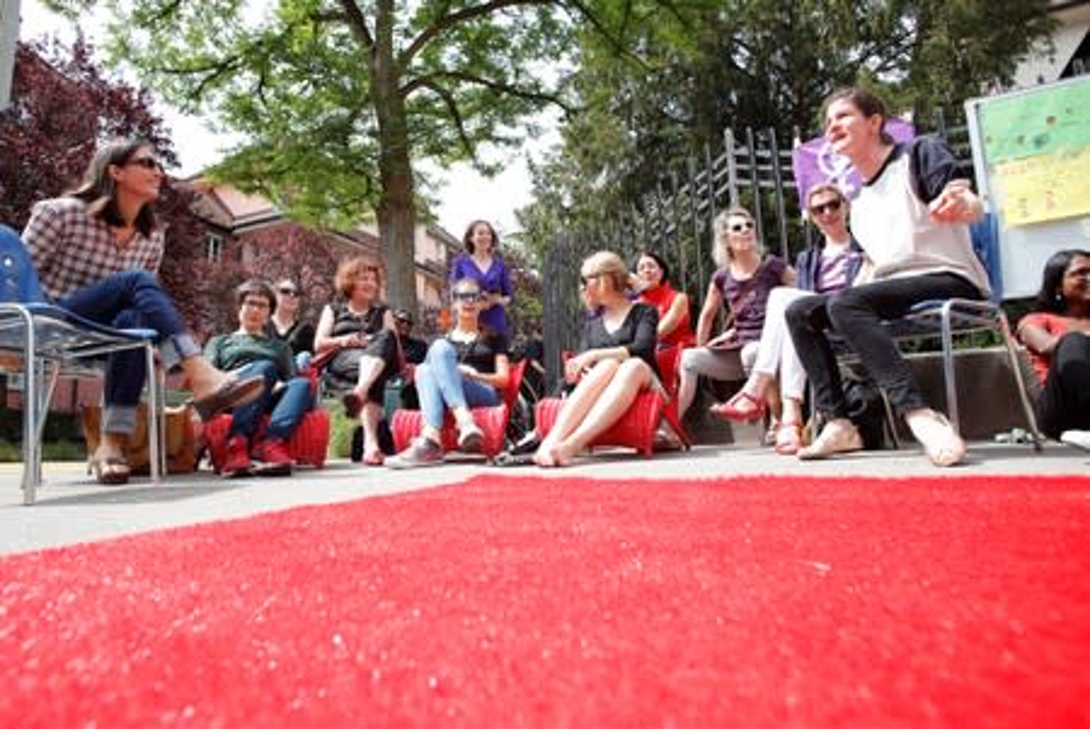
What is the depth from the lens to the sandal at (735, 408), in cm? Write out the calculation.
Opposite edges: (711, 406), (765, 412)
Physical size across the line of sight ≈ 23.9 cm
Apparent size = √((765 − 711)² + (412 − 406)²) = 54 px
Focal length ≈ 800 px
Depth = focal length × physical size / apparent size = 800 × 23.9 / 54 = 354.1 cm
